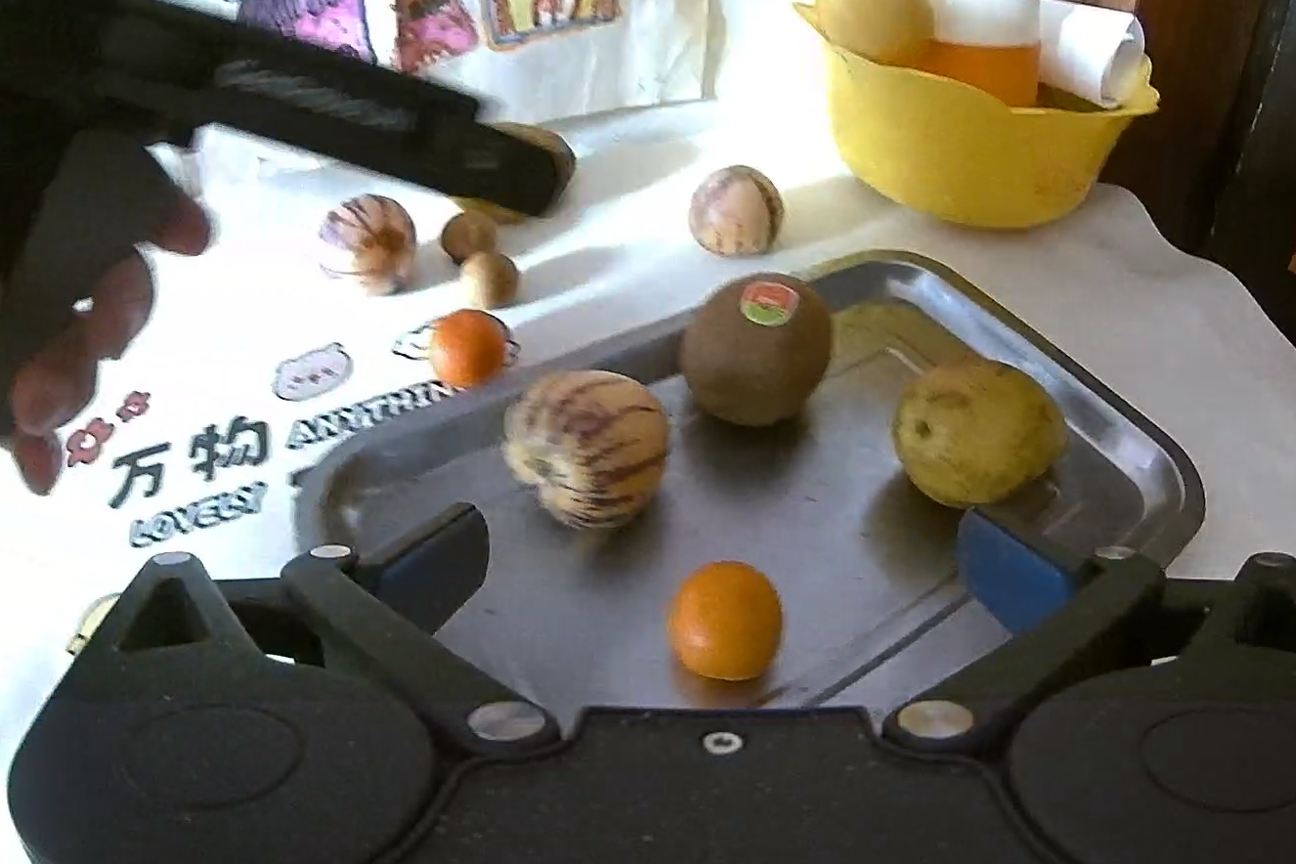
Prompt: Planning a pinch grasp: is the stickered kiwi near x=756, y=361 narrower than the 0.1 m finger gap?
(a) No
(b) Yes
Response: (b) Yes

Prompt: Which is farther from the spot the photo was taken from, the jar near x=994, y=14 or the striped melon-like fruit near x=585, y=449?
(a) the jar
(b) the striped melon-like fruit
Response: (a) the jar

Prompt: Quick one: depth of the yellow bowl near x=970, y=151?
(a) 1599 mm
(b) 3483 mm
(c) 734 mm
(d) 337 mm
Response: (d) 337 mm

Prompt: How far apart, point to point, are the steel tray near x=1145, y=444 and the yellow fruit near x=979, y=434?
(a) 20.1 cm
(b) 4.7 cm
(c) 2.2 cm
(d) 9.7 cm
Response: (d) 9.7 cm

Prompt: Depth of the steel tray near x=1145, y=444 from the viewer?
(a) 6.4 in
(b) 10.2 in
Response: (b) 10.2 in

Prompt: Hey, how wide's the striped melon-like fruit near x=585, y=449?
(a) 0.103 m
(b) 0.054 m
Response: (b) 0.054 m

